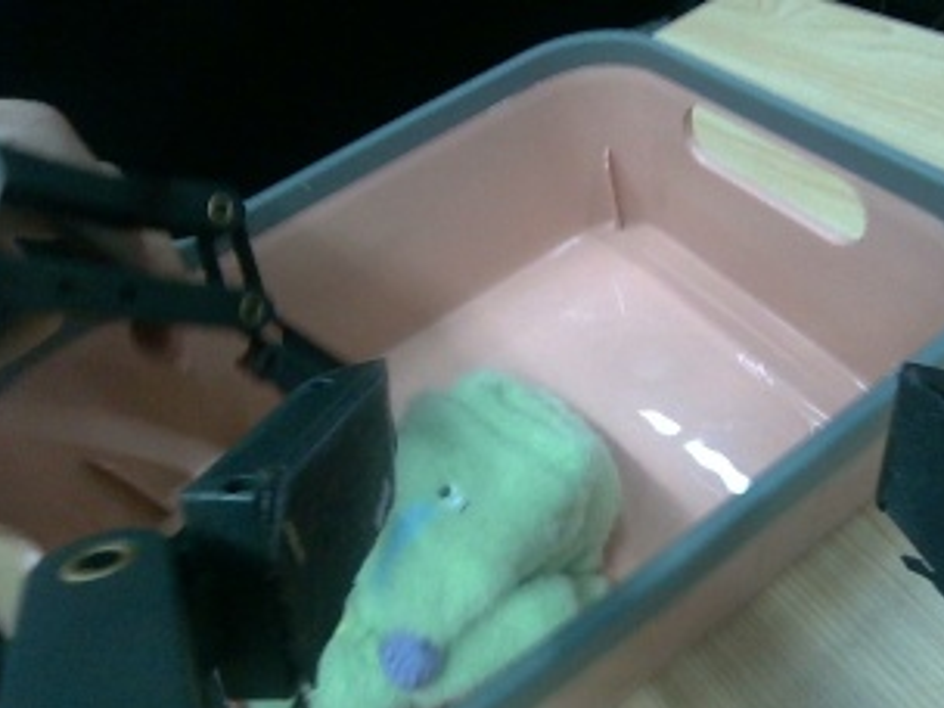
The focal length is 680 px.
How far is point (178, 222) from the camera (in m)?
0.151
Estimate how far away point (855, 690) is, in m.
0.184
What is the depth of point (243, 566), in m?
0.065
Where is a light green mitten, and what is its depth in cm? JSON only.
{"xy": [482, 569], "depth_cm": 17.5}
